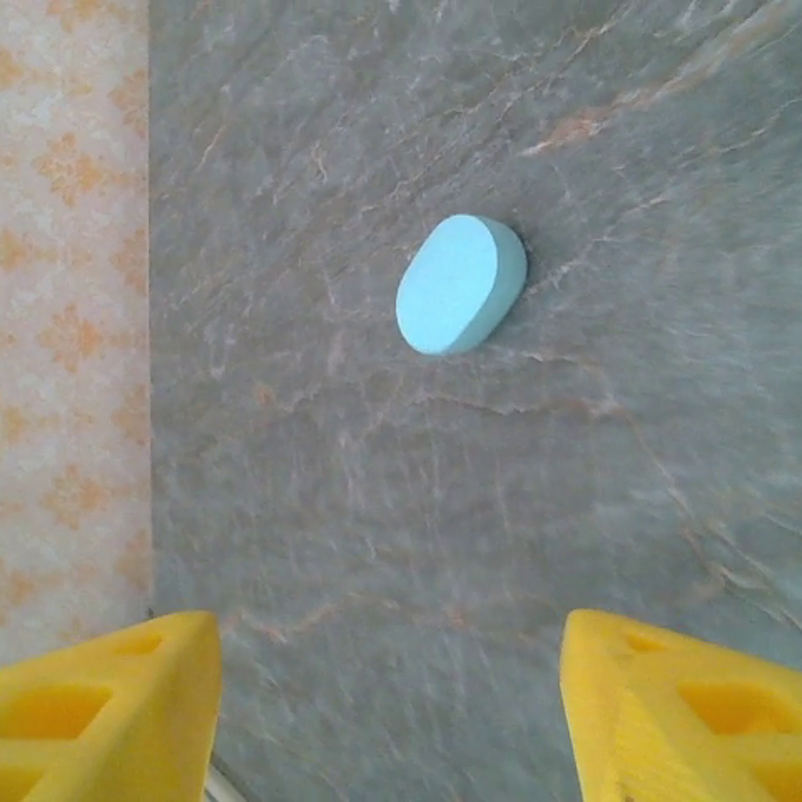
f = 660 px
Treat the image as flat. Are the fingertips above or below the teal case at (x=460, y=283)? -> below
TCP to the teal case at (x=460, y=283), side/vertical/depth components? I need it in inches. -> 1.0 inches to the right, 0.1 inches up, 6.9 inches forward
